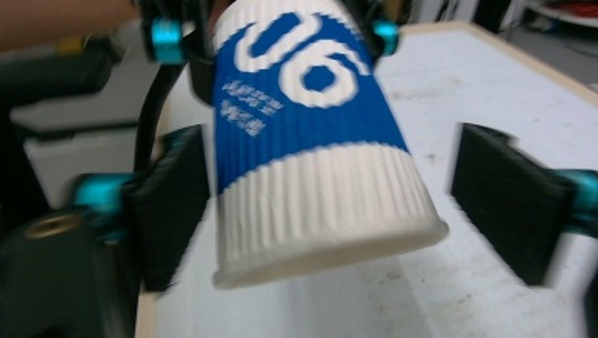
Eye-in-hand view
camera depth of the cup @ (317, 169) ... 4in.
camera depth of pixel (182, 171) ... 4in.
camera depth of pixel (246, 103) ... 4in.
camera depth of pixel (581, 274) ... 9in.
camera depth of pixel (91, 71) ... 14in.
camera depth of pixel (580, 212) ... 3in.
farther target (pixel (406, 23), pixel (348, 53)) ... Pixel (406, 23).
